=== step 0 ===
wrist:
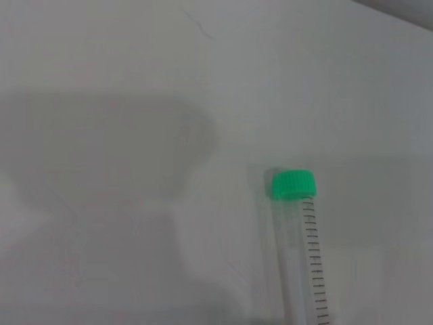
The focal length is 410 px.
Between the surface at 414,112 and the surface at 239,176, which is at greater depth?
the surface at 414,112
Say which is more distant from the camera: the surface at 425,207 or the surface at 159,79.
the surface at 425,207
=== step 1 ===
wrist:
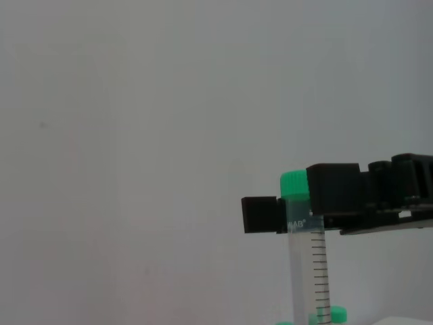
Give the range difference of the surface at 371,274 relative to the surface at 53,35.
13.6 centimetres
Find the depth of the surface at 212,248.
43.0 centimetres
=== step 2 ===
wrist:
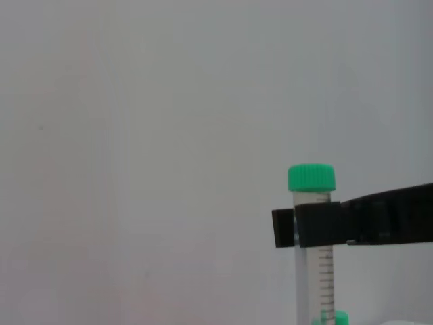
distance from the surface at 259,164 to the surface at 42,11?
26.4 centimetres
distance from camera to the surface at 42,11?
38.5 centimetres
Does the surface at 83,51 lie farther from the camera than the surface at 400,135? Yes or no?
no
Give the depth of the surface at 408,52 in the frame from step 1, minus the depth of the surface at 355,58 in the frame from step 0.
26.6 centimetres
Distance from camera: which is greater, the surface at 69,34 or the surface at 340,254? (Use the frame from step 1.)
the surface at 340,254
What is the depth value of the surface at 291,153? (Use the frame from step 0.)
26.3 centimetres
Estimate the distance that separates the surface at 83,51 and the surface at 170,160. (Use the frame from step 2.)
13.4 centimetres
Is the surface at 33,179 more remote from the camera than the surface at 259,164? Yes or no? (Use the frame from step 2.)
no
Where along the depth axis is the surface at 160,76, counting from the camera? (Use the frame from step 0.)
23.6 centimetres
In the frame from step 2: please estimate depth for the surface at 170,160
42.0 centimetres
